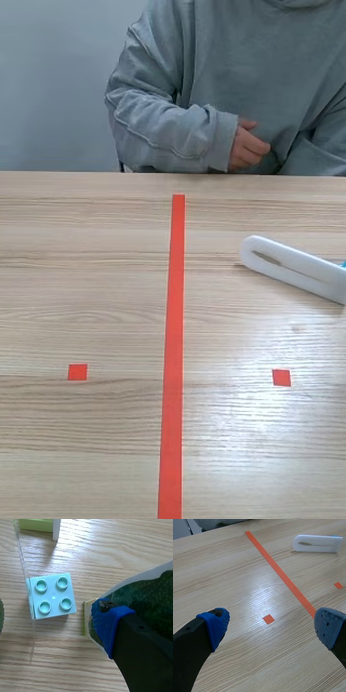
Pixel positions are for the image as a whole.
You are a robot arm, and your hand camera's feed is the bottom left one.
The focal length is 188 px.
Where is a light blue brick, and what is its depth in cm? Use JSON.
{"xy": [51, 601], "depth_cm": 15.4}
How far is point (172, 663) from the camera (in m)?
0.068
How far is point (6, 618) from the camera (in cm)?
17.7
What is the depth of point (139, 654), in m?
0.087
